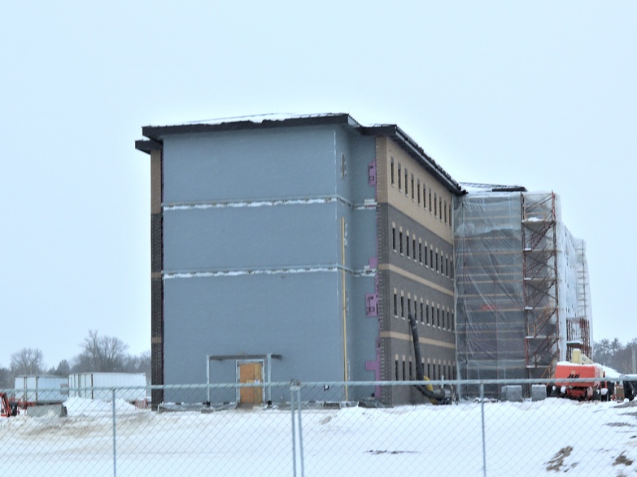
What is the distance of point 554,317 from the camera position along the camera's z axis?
75.6 metres

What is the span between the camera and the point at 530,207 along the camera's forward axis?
7676cm

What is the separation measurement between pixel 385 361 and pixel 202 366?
9266 millimetres

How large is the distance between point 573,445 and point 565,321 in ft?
192

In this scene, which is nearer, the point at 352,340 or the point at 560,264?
the point at 352,340

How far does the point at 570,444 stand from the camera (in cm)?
2347

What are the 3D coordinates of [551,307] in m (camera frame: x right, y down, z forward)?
(15.45, 4.59, 75.51)

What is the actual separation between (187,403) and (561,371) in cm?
1918

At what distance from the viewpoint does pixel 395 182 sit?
6158cm

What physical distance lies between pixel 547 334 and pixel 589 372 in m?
17.6

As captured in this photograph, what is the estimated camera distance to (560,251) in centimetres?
7715

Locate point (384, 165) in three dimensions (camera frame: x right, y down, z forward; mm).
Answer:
(3432, -3813, 59376)

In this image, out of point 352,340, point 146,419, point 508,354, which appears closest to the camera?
point 146,419

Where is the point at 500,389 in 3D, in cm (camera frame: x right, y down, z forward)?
(1218, 1011, 7600)

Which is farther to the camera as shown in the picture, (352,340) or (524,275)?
(524,275)

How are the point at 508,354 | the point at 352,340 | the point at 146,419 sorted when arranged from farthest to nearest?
the point at 508,354 > the point at 352,340 > the point at 146,419

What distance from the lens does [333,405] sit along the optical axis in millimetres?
54029

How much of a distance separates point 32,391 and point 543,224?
61.8 meters

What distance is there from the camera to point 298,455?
83.3 ft

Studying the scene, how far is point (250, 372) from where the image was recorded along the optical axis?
5639 cm

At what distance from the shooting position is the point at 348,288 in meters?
58.7

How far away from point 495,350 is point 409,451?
168ft
